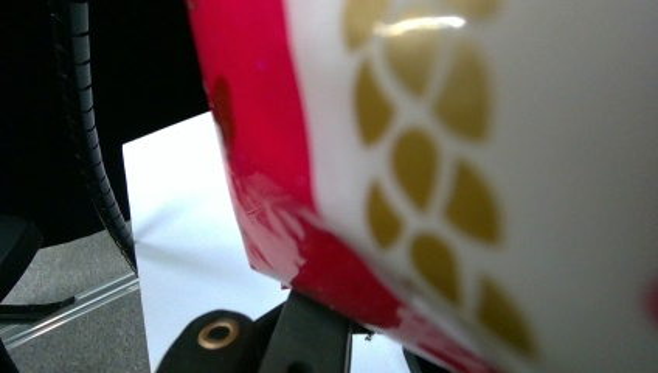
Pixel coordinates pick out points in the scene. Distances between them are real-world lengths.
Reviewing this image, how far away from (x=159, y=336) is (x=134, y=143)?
0.258 meters

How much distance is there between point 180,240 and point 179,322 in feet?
0.219

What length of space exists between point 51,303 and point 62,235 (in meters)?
0.265

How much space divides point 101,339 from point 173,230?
39.41 inches

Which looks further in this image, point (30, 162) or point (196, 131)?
point (30, 162)

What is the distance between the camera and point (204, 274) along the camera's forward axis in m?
0.208

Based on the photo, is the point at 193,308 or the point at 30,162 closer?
the point at 193,308

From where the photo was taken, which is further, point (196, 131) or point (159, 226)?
point (196, 131)

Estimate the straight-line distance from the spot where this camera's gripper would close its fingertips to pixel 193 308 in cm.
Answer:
13.2

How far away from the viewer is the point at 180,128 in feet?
1.229

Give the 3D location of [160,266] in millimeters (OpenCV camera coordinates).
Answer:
(-110, 52, 220)

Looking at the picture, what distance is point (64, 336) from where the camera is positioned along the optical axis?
1.001 metres

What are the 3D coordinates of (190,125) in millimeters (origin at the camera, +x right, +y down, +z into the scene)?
(-154, -68, 375)

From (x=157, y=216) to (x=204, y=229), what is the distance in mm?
50

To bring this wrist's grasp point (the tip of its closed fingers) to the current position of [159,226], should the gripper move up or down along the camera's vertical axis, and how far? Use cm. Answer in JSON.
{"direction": "down", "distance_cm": 2.3}

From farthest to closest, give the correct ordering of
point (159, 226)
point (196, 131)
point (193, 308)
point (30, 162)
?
point (30, 162), point (196, 131), point (159, 226), point (193, 308)

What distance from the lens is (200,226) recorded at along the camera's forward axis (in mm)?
244

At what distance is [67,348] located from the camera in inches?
38.14

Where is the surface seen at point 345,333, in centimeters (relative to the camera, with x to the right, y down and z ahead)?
(0.3, 3.0, 6.8)

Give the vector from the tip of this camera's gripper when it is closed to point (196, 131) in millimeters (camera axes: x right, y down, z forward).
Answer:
(-151, -65, 249)

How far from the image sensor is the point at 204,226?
24.3 cm

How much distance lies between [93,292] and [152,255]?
3.752 ft

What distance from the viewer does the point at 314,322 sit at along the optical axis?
0.069 metres

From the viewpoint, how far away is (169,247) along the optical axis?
23.2 centimetres

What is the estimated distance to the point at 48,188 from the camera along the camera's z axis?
91.3 centimetres

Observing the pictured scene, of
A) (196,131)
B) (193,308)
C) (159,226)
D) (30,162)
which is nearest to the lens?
(193,308)
